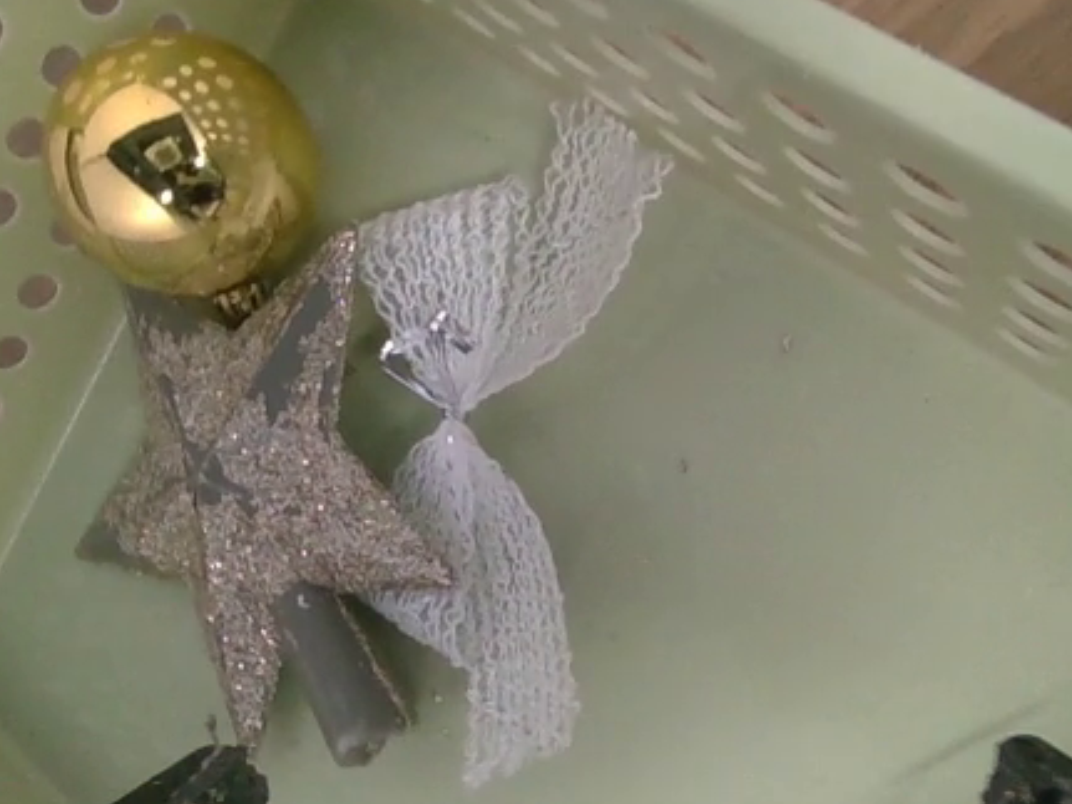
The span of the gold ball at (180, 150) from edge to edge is 1.8 inches.
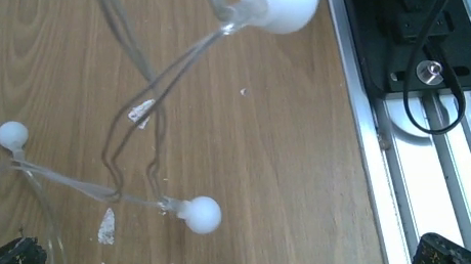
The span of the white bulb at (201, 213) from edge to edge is 0.7 inches.
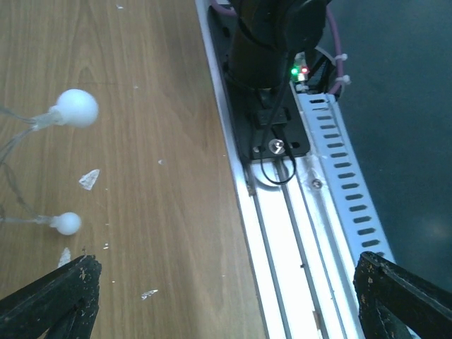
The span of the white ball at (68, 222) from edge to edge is 0.8 inches.
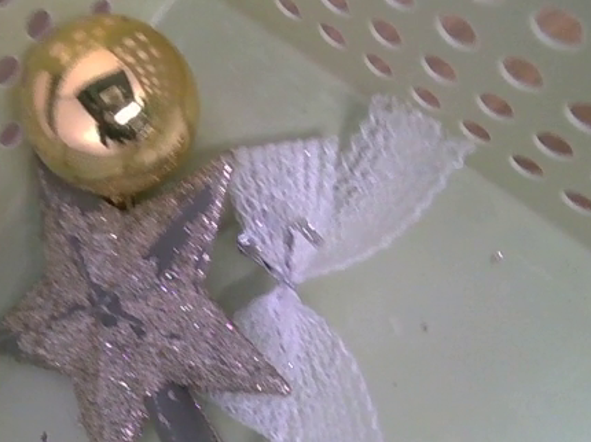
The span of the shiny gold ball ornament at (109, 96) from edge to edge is 1.9 inches.
